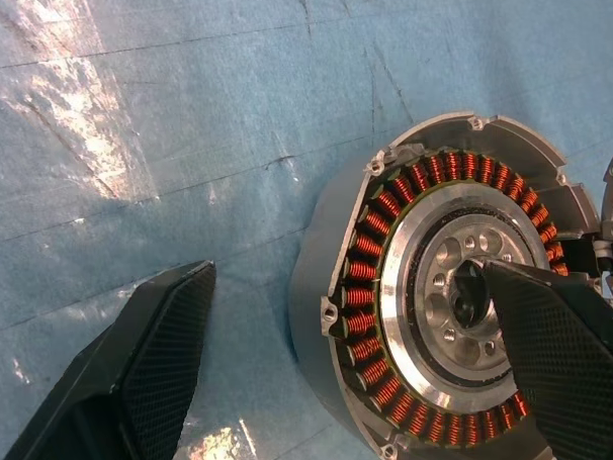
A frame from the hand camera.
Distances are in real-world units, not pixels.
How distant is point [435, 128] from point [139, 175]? 84 millimeters
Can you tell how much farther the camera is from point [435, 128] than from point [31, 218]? 22 millimeters
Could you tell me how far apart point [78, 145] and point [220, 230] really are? 42 millimeters
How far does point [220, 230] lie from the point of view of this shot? 114 millimeters
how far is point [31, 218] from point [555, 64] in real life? 222 millimeters
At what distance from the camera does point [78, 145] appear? 100 millimeters
